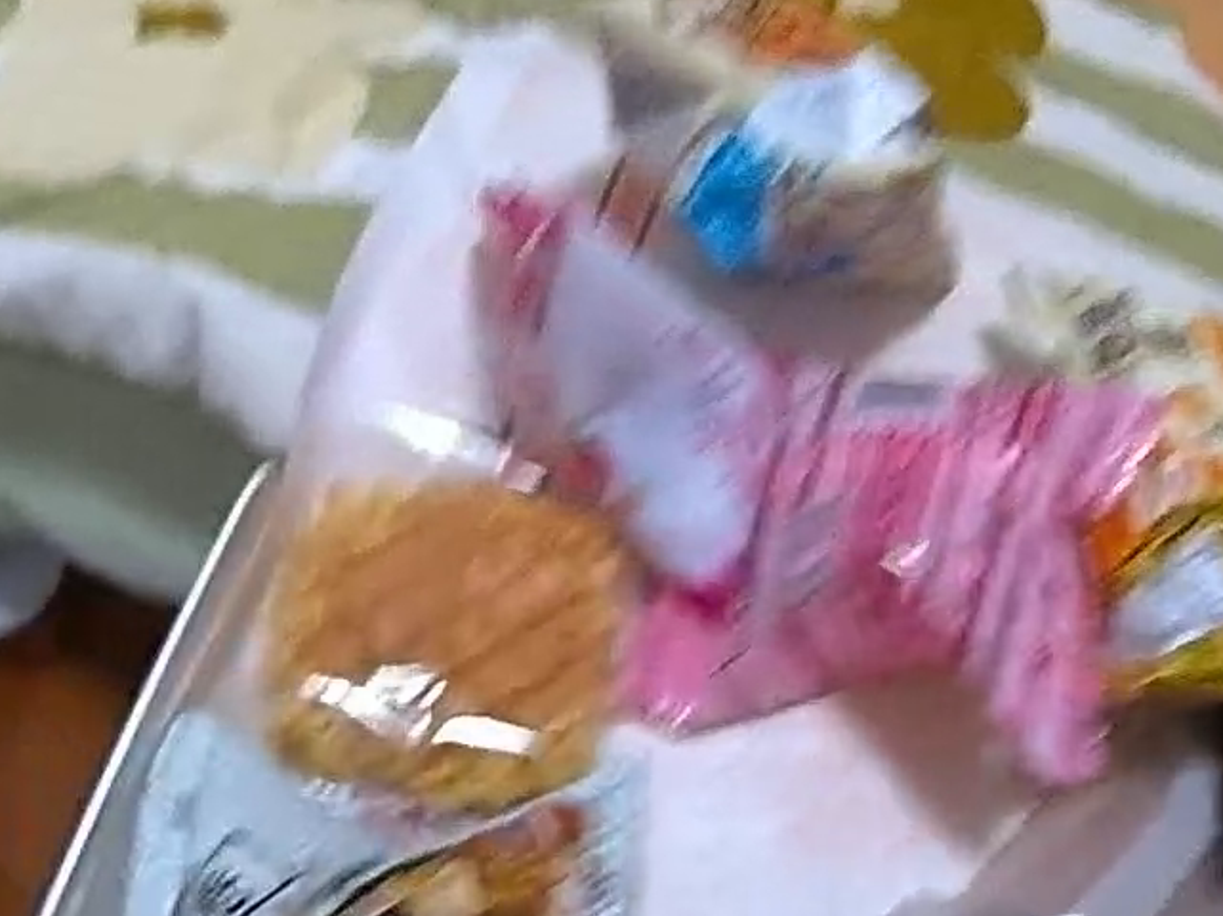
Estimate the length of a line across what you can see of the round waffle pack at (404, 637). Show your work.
True span ≈ 8.8 cm
Endpoints: (256, 613), (622, 674)
Span in pixels = √((622 − 256)² + (674 − 613)²) = 371 px
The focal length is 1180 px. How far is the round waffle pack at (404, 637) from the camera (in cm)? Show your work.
Distance from the camera = focal length × true span / span in pixels = 1180 × 8.8 / 371 = 28.0 cm
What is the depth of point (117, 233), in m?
0.534
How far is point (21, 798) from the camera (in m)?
0.922
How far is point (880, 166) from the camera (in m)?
0.277
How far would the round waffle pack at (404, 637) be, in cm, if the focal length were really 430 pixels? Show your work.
Distance from the camera = focal length × true span / span in pixels = 430 × 8.8 / 371 = 10.2 cm
